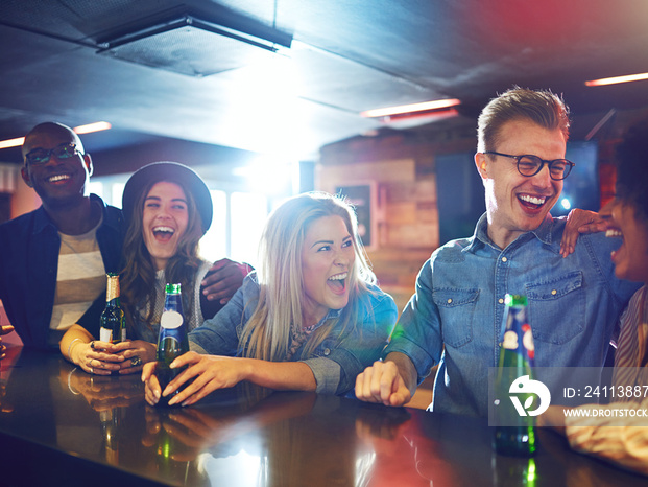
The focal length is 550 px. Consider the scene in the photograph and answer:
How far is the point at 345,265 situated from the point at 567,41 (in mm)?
2711

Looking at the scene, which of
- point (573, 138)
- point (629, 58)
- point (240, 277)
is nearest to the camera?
point (240, 277)

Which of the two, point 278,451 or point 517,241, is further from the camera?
point 517,241

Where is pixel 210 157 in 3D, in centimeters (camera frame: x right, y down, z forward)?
(-160, -121, 771)

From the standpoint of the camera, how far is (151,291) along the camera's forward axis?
2093 millimetres

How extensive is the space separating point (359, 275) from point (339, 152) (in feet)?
20.1

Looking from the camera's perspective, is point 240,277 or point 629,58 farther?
point 629,58

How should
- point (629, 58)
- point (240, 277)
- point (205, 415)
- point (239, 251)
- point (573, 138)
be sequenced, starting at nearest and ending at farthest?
point (205, 415), point (240, 277), point (629, 58), point (573, 138), point (239, 251)

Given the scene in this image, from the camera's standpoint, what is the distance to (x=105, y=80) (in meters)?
4.44

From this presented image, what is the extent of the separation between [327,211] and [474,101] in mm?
3816

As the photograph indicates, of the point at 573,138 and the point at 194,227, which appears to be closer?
the point at 194,227

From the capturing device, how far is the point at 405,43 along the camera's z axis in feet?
11.7

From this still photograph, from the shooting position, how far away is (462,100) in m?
5.11

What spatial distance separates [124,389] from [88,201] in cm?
119

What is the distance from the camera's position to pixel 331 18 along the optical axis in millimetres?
3139

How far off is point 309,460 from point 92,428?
0.49m

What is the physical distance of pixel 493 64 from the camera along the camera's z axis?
13.2 feet

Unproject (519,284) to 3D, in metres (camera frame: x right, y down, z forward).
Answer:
(0.55, 0.12, 1.56)

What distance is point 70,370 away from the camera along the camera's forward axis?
1.72 metres

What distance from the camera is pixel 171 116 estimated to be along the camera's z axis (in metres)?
5.81

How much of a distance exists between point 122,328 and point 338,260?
2.38ft

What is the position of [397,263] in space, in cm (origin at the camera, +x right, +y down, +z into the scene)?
(98, 27, 732)

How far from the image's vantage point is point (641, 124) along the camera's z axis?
3.41 feet
